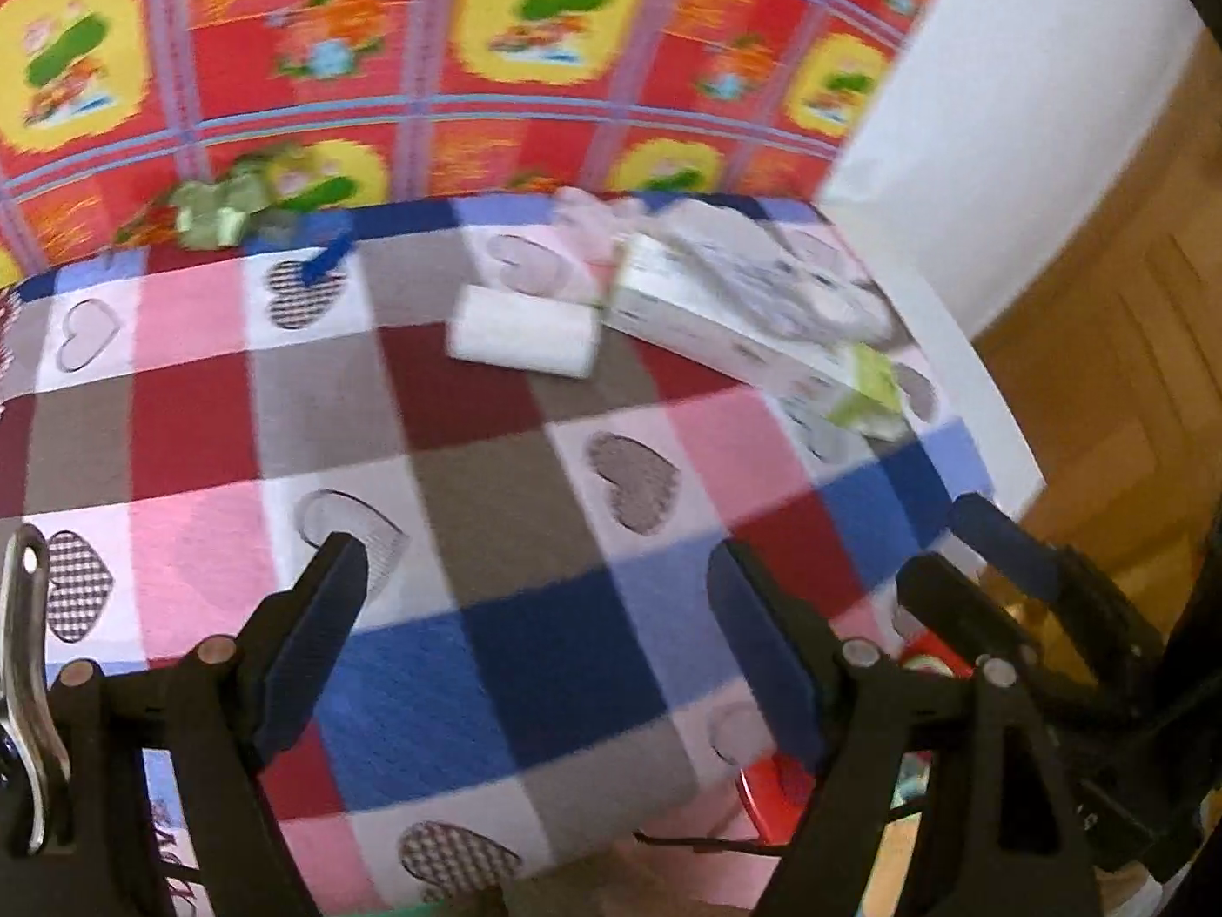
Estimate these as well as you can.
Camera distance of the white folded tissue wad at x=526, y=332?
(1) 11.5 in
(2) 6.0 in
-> (1)
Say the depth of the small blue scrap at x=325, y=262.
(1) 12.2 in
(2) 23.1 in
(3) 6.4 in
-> (1)
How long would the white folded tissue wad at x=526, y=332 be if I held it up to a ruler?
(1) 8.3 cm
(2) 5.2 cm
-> (1)
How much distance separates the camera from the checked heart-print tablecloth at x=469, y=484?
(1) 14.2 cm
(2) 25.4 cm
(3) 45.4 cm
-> (2)
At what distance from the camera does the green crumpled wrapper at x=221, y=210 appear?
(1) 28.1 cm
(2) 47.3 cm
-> (1)
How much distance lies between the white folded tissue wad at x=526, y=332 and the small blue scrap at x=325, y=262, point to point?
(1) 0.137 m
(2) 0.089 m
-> (1)
